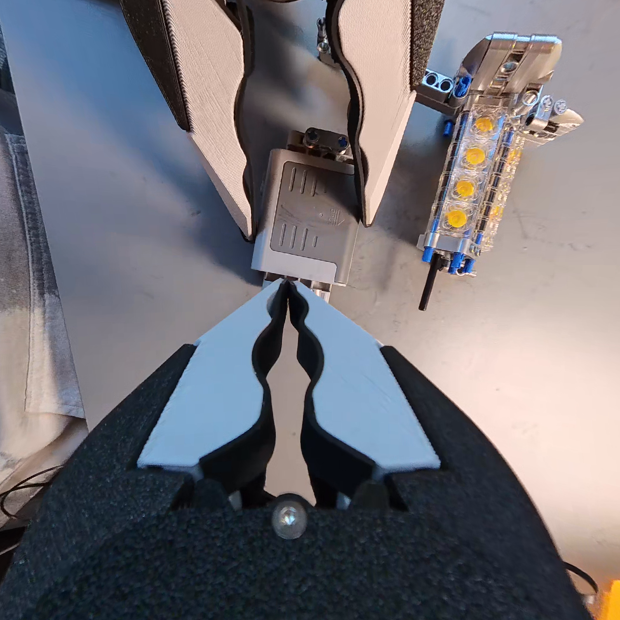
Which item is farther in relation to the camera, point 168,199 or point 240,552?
point 168,199

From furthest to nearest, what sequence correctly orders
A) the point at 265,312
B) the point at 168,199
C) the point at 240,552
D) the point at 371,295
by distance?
the point at 371,295, the point at 168,199, the point at 265,312, the point at 240,552

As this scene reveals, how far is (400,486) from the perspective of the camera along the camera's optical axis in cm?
6.1

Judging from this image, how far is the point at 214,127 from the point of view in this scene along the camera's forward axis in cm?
12.6

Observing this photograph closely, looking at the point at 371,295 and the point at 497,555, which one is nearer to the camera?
the point at 497,555

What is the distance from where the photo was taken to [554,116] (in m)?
0.181

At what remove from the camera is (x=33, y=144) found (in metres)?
0.173

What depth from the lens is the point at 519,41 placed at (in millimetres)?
144

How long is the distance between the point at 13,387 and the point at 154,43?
8.01 inches

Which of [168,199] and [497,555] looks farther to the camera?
[168,199]

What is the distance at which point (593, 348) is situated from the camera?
0.810 feet

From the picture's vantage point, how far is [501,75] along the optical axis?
160 millimetres

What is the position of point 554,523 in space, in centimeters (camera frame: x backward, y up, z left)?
(-26.0, -17.2, -19.4)

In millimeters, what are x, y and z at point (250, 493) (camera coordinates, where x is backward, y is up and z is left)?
(-214, -130, 43)

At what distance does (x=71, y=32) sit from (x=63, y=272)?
0.439 feet

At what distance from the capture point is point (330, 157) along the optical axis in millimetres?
174

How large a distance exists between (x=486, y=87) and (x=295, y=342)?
17.2cm

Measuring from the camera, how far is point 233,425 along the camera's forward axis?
0.070 m

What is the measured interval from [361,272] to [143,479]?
17.8 centimetres

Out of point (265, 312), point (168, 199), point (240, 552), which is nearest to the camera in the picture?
point (240, 552)

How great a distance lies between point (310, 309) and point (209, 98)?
89 mm

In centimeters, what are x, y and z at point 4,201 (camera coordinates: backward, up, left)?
(-17.6, 6.4, 18.3)

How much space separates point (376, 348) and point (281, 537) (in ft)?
0.194
